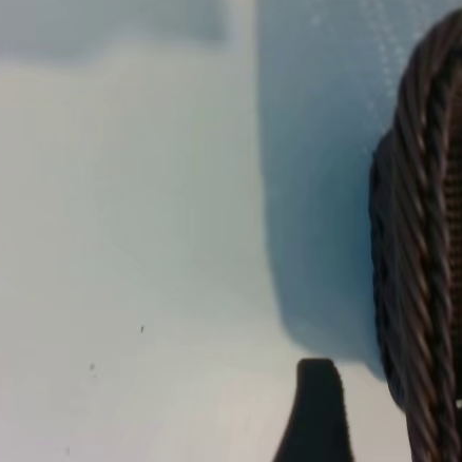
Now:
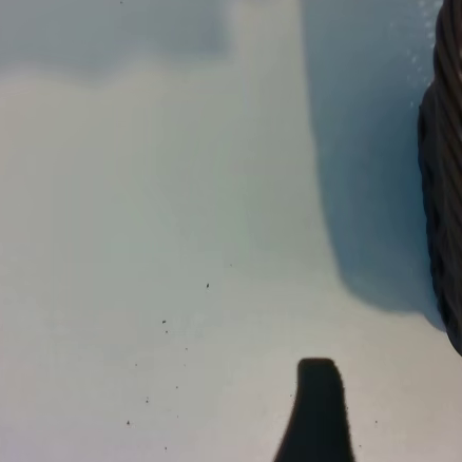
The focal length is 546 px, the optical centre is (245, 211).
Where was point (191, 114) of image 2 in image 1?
[139, 144]
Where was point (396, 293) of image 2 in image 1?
[340, 342]
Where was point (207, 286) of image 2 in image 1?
[144, 328]
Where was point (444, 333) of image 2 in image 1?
[385, 385]
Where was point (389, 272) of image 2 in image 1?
[335, 320]
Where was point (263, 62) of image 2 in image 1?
[219, 95]
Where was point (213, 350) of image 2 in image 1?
[146, 396]
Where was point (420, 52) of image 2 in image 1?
[380, 97]
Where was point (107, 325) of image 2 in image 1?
[31, 366]
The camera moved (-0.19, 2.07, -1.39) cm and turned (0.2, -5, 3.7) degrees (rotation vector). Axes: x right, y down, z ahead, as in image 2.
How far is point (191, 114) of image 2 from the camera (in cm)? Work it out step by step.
Same point in image 1: (139, 144)
Lens distortion: small
With the camera's turn undone = (139, 144) rotated by (-0.2, 5, -3.7) degrees = (184, 152)
Parallax in y = 152 - 114 = 38 px
Pixels from centre = 152 - 211 = -59 px
Depth = (focal length * move down - pixels from centre * move ahead) / parallax = (546 * 2.07 - (-59) * (-1.39)) / 38 = (1130.22 - 82.01) / 38 = 1048.21 / 38 = 27.6 cm
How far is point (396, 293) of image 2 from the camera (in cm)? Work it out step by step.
Same point in image 1: (340, 342)
Lens distortion: small
With the camera's turn undone = (340, 342) rotated by (-0.2, 5, -3.7) degrees = (399, 339)
Parallax in y = 339 - 293 = 46 px
Pixels from centre = 339 - 211 = 128 px
Depth = (focal length * move down - pixels from centre * move ahead) / parallax = (546 * 2.07 - 128 * (-1.39)) / 46 = (1130.22 - (-177.92)) / 46 = 1308.14 / 46 = 28.4 cm
